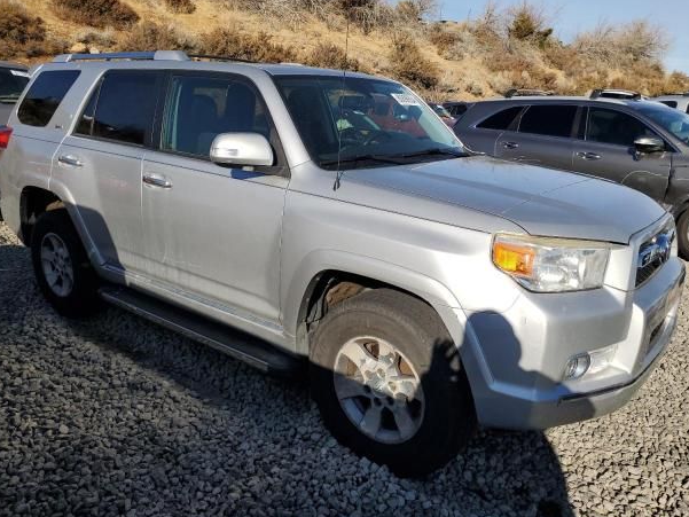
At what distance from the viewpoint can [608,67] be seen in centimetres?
4024

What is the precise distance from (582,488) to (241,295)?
1.99m

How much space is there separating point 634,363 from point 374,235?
1251 mm

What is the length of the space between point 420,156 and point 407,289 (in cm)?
123

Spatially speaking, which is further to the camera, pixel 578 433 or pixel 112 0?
pixel 112 0

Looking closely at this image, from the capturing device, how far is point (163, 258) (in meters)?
3.71

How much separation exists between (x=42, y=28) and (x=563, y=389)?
23429mm

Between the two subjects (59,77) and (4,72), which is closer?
(59,77)

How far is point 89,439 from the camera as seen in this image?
3074 mm

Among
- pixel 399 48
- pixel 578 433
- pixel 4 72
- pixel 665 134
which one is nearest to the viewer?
pixel 578 433

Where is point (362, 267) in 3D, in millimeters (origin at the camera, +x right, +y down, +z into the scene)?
(82, 41, 2675)

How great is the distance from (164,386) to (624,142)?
236 inches

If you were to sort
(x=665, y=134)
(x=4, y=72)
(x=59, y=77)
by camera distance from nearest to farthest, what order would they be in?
(x=59, y=77) < (x=665, y=134) < (x=4, y=72)

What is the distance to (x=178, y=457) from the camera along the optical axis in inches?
117

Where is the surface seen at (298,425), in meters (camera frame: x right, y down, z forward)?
(-0.25, 0.92, 3.29)

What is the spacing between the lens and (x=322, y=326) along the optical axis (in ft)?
9.55

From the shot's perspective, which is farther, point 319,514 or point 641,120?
point 641,120

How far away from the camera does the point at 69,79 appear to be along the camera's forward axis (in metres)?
4.52

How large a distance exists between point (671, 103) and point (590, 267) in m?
9.88

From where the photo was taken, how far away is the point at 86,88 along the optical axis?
430 cm

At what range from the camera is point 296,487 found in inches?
110

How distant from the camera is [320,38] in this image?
90.1 ft

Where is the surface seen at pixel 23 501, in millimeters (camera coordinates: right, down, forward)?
(-1402, 1061, 2594)
